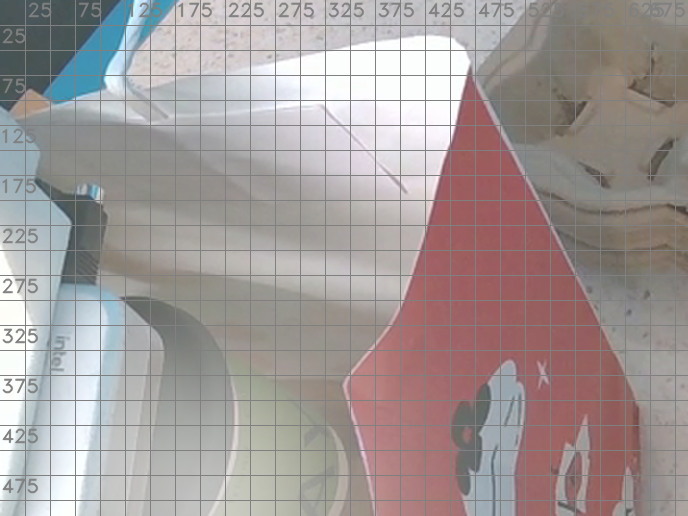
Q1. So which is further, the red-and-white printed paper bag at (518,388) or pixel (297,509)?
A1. pixel (297,509)

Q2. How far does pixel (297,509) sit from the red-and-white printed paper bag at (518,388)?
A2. 139mm

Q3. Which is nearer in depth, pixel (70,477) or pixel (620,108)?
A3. pixel (70,477)

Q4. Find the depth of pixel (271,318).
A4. 258mm

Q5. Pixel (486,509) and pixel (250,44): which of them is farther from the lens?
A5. pixel (250,44)

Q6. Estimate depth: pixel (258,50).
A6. 532mm

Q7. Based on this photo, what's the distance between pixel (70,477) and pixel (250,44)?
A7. 470mm

